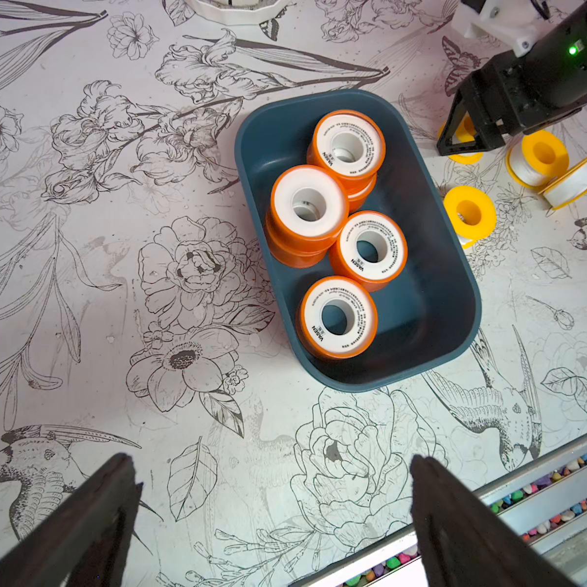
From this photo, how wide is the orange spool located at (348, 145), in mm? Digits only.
70
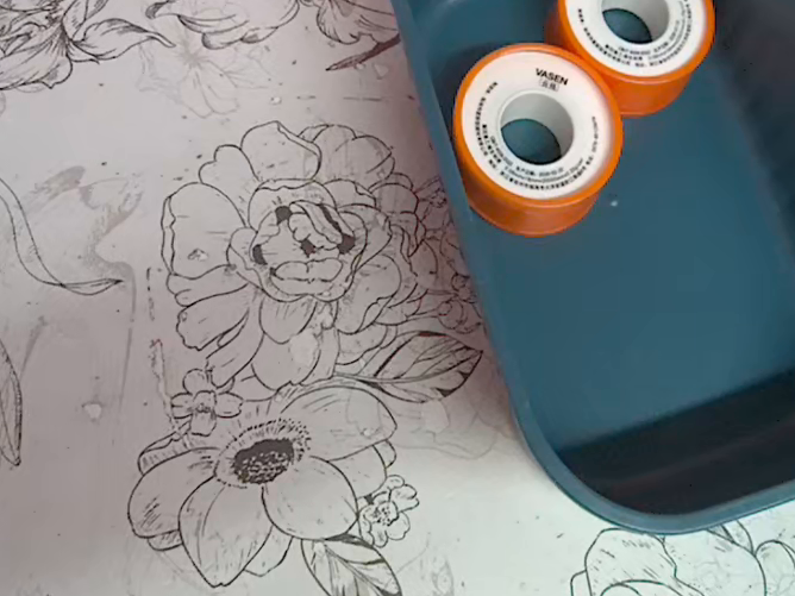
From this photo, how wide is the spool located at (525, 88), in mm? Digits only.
71
